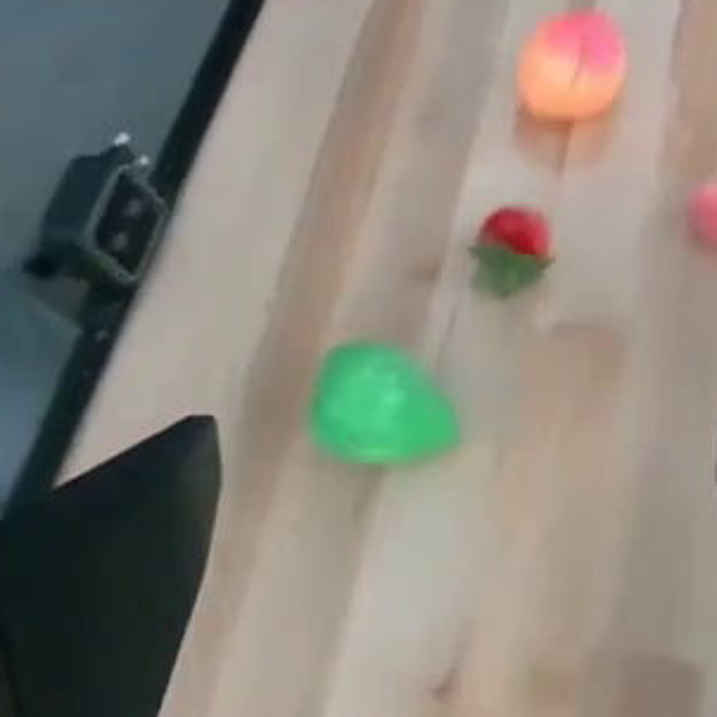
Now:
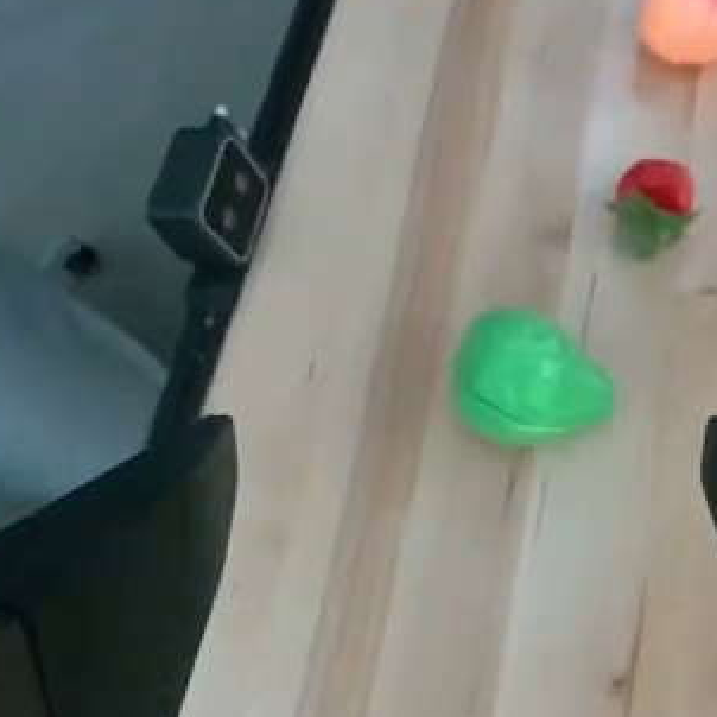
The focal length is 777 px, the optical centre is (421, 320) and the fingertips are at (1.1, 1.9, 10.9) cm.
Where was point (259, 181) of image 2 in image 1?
[154, 207]
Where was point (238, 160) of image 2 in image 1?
[132, 187]
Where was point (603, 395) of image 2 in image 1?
[446, 423]
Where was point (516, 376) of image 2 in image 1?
[361, 404]
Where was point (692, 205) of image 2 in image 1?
[547, 251]
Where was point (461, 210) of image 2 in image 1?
[342, 244]
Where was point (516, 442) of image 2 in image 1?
[364, 463]
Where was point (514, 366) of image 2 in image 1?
[359, 395]
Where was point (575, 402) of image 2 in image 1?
[417, 429]
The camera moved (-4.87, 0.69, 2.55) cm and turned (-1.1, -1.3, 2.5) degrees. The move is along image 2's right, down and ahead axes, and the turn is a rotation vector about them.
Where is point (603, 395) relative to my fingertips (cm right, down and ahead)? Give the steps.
Match in image 1: (446, 423)
Lens distortion: small
Without the rotation = (446, 423) rotated by (1.1, 1.3, -2.5) degrees = (468, 406)
Parallax in x = 468 − 603 = -135 px
Pixels from centre = 468 − 421 = 47 px
Depth = (focal length × move right − pixels from centre × move ahead) / parallax = (777 × (-4.87) − 47 × 2.55) / (-135) = (-3783.99 − 119.85) / (-135) = -3903.84 / (-135) = 28.9 cm
Right of the camera = (x − centre x) × depth / focal length = (603 − 421) × 28.9 / 777 = 6.8 cm
Down from the camera = (y − centre y) × depth / focal length = (395 − 320) × 28.9 / 777 = 2.8 cm
From the fingertips = (right, down, depth) − fingertips = (6.8, 2.8, 28.9) − (1.1, 1.9, 10.9) = (5.7, 0.9, 18.0) cm
Between the fingers? no
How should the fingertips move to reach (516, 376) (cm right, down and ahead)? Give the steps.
Match in image 1: (361, 404)
Lens distortion: small
Without the rotation = (361, 404) rotated by (1.1, 1.3, -2.5) degrees = (382, 391)
Parallax in x = 382 − 516 = -134 px
Pixels from centre = 382 − 421 = -39 px
Depth = (focal length × move right − pixels from centre × move ahead) / parallax = (777 × (-4.87) − (-39) × 2.55) / (-134) = (-3783.99 − (-99.45)) / (-134) = -3684.54 / (-134) = 27.5 cm
Right of the camera = (x − centre x) × depth / focal length = (516 − 421) × 27.5 / 777 = 3.4 cm
Down from the camera = (y − centre y) × depth / focal length = (376 − 320) × 27.5 / 777 = 2.0 cm
From the fingertips = (right, down, depth) − fingertips = (3.4, 2.0, 27.5) − (1.1, 1.9, 10.9) = (2.3, 0.1, 16.6) cm
Between the fingers? no
